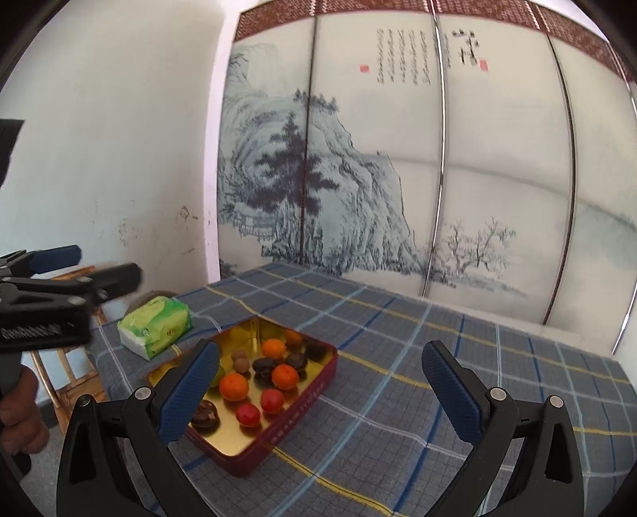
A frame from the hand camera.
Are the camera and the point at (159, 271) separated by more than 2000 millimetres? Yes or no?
no
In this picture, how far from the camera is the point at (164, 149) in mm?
approximately 857 millimetres
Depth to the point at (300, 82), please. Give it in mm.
approximately 772 millimetres
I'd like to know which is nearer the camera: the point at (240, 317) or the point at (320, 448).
the point at (320, 448)
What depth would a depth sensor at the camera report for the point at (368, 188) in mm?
approximately 808 millimetres
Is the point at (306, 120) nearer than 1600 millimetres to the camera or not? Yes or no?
yes
